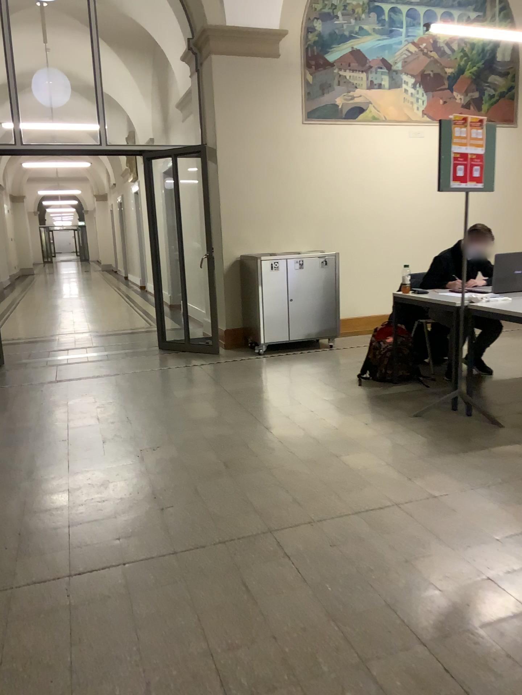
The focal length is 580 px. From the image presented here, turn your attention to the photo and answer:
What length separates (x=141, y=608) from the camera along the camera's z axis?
1934 millimetres

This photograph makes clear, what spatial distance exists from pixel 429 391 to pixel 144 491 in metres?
2.37

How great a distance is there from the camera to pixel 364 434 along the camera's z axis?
3471mm

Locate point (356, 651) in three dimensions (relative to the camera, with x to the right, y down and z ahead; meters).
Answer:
(0.28, 0.91, 1.69)

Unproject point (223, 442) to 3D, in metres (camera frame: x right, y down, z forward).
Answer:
(-0.22, 0.61, 3.43)

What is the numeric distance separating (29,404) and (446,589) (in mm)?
3410

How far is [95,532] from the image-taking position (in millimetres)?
2451

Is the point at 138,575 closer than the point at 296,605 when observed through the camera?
No

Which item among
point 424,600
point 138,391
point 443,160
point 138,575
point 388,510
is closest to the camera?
point 424,600

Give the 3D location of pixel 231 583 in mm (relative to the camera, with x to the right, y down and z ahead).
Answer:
(-102, 868, 2051)

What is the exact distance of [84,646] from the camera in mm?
1769

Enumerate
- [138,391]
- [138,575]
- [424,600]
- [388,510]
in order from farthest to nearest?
1. [138,391]
2. [388,510]
3. [138,575]
4. [424,600]

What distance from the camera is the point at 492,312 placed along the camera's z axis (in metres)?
3.61

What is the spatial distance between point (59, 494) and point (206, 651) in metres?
1.40

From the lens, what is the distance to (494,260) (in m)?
4.59

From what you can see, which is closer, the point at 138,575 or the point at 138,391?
the point at 138,575

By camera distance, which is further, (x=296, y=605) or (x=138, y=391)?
(x=138, y=391)

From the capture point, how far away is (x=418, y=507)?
2.53m

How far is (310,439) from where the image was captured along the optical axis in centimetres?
342

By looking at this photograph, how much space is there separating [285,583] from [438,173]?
2.55 metres

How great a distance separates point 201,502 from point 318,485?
1.87ft

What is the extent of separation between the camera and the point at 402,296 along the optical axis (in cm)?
461

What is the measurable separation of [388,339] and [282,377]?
94 cm
